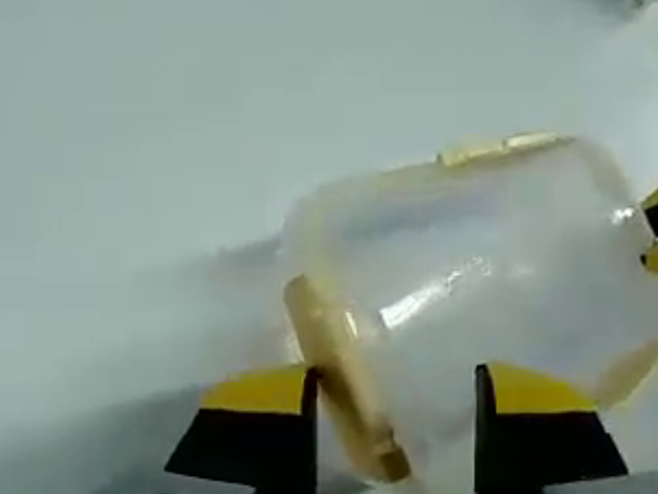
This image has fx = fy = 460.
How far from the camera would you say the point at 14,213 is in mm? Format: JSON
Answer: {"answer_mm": 162}
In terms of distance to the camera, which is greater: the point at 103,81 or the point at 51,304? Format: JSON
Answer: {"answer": "point at 103,81"}
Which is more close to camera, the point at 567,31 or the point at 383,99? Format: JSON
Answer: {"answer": "point at 383,99"}
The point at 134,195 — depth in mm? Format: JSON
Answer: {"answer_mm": 186}
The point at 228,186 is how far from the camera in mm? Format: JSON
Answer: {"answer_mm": 204}
